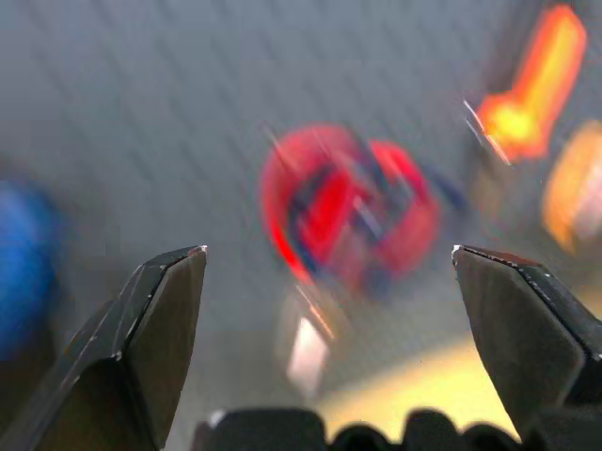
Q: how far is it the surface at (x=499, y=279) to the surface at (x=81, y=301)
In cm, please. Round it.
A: Close to 22 centimetres.
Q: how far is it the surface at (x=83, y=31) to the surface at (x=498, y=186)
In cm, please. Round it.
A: Close to 30 centimetres.
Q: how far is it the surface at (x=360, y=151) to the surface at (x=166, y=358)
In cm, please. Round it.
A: Close to 19 centimetres.
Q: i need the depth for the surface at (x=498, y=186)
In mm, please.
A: It's about 308 millimetres away.
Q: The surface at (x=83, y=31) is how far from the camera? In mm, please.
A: I'd estimate 157 millimetres.
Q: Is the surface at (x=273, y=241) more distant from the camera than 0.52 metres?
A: No.
